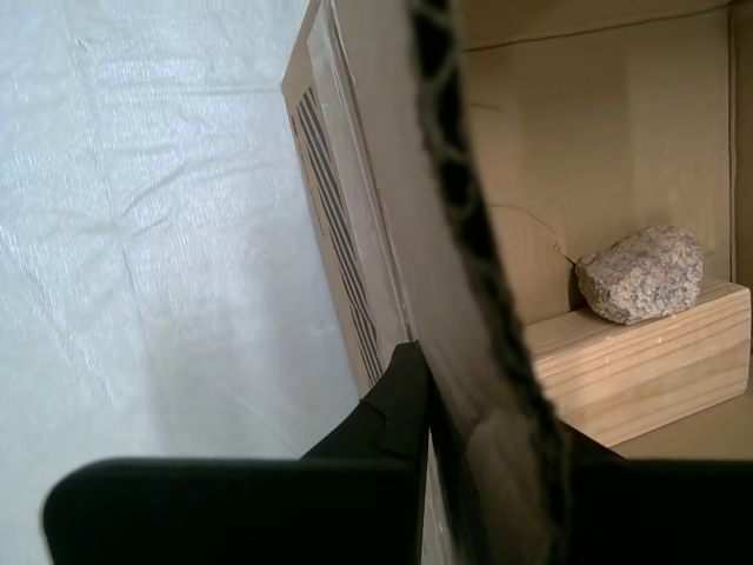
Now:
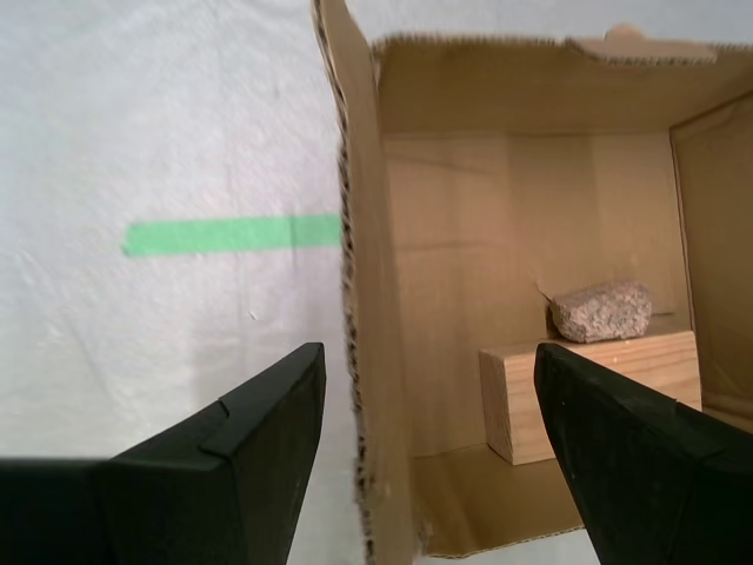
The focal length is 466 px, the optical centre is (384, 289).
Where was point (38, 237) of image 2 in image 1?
out of view
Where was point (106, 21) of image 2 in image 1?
out of view
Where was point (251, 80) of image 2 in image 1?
out of view
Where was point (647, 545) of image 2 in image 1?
on the gripper
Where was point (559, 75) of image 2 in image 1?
out of view
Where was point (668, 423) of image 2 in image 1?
on the gripper
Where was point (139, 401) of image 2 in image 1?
[64, 305]
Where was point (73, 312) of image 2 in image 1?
out of view
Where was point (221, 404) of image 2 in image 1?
on the gripper
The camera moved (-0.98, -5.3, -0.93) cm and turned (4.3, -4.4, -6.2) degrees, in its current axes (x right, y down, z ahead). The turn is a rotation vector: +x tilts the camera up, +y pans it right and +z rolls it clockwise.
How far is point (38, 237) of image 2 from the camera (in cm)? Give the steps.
In image 1: out of view, so can't triangulate
Depth by eye ~ 25.5 cm
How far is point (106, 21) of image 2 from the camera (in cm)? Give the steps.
In image 1: out of view, so can't triangulate
Depth by eye ~ 26.9 cm
